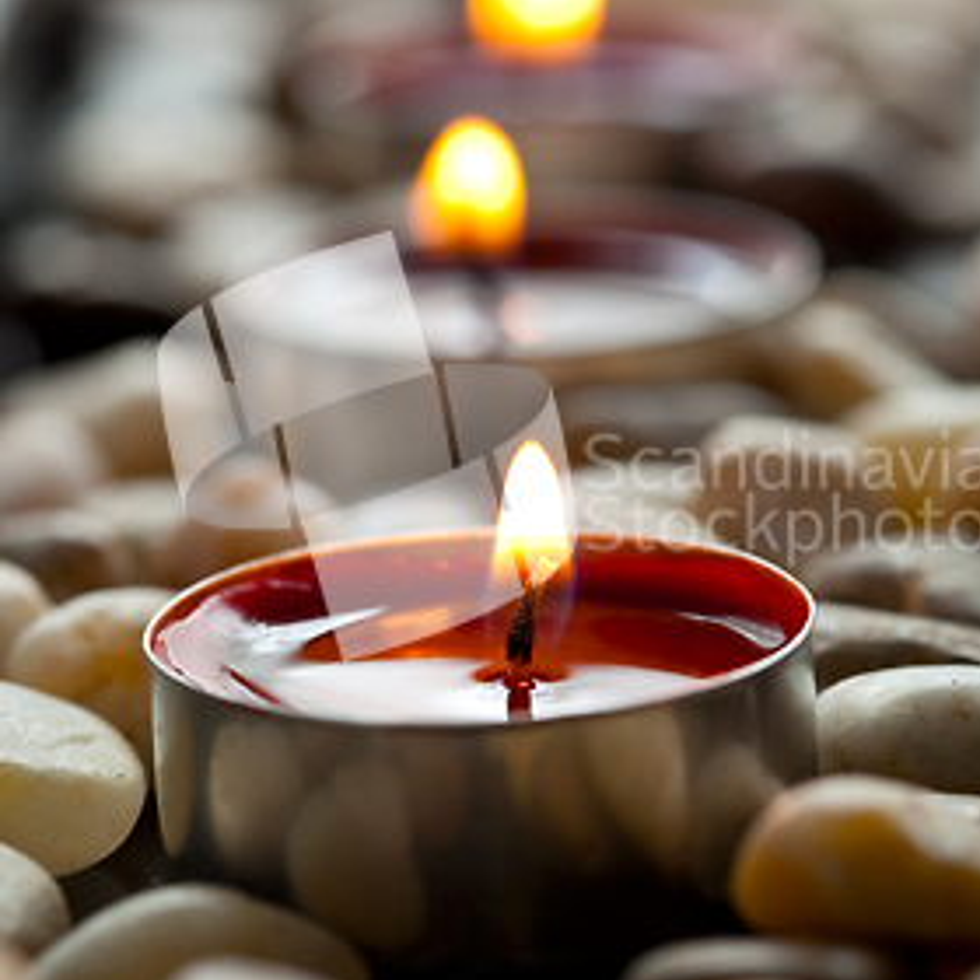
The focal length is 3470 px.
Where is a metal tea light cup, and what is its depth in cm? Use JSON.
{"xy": [484, 796], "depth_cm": 18.4}
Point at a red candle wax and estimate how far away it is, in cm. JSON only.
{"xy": [463, 645], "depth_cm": 20.0}
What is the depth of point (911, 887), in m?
0.180
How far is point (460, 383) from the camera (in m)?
0.239
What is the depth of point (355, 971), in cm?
18.6
